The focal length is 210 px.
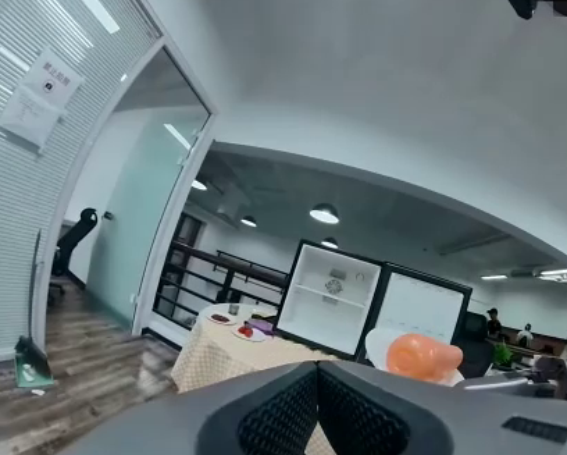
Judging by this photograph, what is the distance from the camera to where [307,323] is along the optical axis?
1005 millimetres

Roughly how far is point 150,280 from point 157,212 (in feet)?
1.992

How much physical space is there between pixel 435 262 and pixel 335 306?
407.7cm

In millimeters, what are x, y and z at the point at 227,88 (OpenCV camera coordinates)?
(-640, -1508, 2135)

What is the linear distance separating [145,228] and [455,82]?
351.1cm

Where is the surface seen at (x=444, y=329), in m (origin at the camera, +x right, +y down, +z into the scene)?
(0.619, 0.386, 0.608)

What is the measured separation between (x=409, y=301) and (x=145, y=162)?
7.554ft

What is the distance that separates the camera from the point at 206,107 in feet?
6.460

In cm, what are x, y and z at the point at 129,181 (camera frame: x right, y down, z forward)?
(-141.2, -44.9, 178.3)

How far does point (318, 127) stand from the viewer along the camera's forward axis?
6.546 feet

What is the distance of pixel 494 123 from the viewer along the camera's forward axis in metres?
1.488

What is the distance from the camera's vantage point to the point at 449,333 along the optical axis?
594mm

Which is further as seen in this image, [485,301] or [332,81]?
[485,301]

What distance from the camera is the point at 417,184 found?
1599 millimetres

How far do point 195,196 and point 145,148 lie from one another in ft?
10.370

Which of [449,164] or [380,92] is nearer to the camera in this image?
[449,164]

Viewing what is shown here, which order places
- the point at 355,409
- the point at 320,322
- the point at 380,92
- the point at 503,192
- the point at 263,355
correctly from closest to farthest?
the point at 355,409 → the point at 263,355 → the point at 320,322 → the point at 503,192 → the point at 380,92

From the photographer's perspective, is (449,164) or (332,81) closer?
(449,164)

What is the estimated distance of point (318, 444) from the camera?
0.465 m

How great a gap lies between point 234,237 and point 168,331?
3.941 m

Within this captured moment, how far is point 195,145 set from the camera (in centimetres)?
198.6

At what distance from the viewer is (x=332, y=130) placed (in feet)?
6.395

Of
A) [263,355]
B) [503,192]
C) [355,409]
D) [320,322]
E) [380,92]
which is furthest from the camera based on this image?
[380,92]
